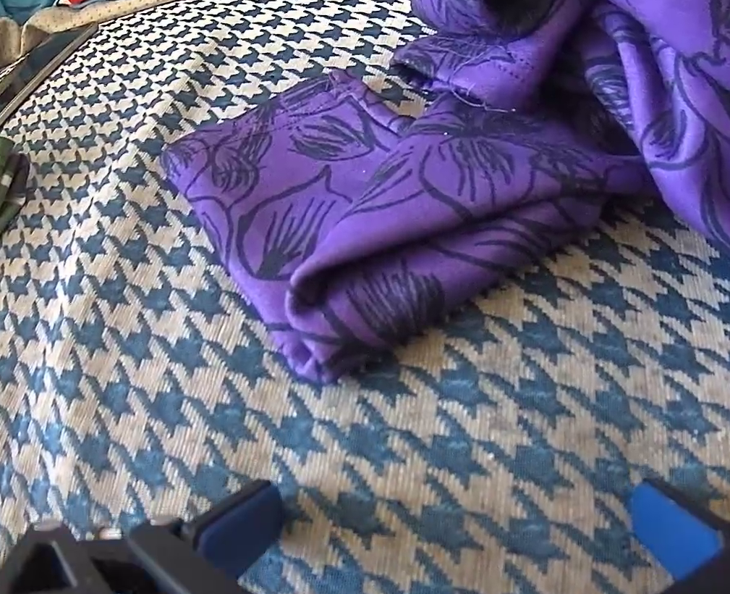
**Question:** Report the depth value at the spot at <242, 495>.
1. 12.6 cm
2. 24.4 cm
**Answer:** 1. 12.6 cm

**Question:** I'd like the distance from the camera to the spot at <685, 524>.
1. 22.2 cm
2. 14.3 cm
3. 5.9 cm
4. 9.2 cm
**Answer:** 4. 9.2 cm

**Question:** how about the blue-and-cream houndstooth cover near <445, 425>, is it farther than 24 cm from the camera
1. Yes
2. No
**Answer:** 2. No

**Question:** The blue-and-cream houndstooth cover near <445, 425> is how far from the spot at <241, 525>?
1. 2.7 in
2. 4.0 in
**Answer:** 1. 2.7 in

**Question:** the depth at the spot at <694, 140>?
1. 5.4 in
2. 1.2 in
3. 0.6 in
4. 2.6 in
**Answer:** 1. 5.4 in

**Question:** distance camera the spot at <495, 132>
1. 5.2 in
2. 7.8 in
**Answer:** 2. 7.8 in

